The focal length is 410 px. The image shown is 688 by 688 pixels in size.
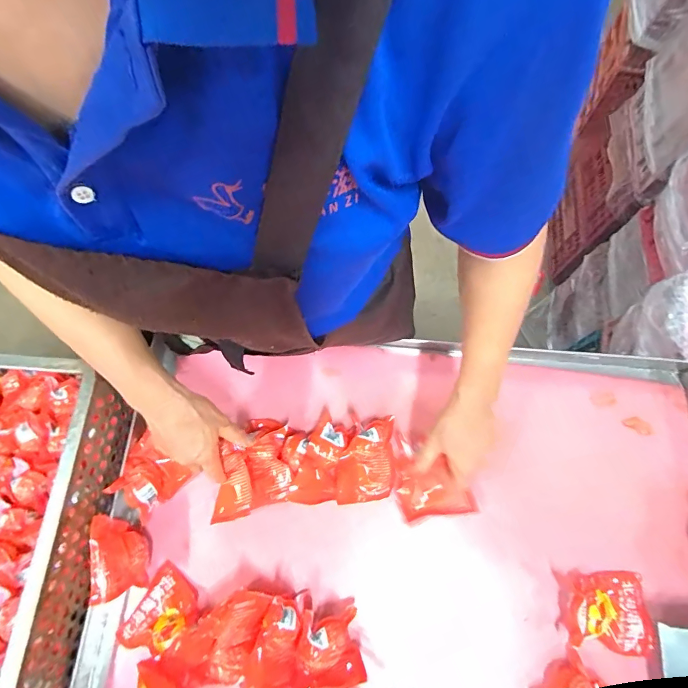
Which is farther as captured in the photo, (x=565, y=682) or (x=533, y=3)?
(x=565, y=682)

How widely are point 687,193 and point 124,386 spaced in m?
1.023

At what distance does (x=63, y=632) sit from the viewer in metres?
0.516

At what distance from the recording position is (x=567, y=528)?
556mm

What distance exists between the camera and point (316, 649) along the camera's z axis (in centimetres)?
48.8

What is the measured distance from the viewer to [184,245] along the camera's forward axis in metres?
0.222

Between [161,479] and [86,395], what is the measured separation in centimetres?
15.4

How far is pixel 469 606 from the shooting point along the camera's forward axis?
0.543 meters

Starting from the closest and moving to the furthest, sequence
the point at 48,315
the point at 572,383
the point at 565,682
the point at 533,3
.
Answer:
the point at 533,3
the point at 48,315
the point at 565,682
the point at 572,383

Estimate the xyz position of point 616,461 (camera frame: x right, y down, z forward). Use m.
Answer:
(0.381, 0.165, 0.572)

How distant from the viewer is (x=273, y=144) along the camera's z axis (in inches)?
6.76

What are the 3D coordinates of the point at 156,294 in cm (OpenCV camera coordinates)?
(-11.8, -3.1, 25.8)

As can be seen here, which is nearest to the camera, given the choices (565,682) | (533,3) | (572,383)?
(533,3)

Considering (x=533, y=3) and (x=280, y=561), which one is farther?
(x=280, y=561)

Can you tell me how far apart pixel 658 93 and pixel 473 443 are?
0.968 m

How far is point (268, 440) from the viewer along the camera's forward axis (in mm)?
568

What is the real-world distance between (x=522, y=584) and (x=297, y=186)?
585 mm

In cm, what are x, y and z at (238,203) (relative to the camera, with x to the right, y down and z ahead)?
(-5.0, -6.6, 19.1)

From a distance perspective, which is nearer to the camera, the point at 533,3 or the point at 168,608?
the point at 533,3

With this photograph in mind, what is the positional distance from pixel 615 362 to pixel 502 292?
37.0cm

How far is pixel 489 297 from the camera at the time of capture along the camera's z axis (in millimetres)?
400

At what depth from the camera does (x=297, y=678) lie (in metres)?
0.490

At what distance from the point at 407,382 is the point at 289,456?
0.205 m
